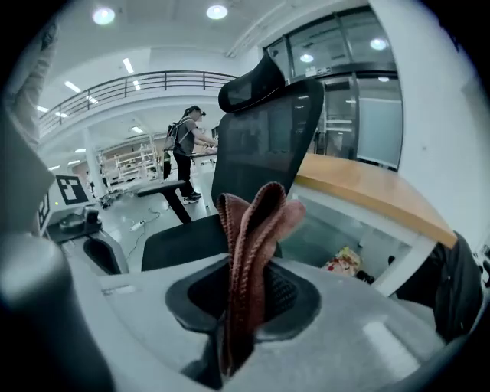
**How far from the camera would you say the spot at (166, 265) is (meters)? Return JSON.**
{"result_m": 0.360}

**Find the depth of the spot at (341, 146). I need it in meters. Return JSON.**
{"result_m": 1.916}

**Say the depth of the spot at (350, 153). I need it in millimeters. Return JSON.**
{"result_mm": 1808}

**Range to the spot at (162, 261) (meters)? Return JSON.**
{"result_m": 0.374}

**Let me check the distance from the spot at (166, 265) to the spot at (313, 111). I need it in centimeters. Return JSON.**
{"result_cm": 65.8}

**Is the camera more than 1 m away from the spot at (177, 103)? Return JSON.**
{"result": true}

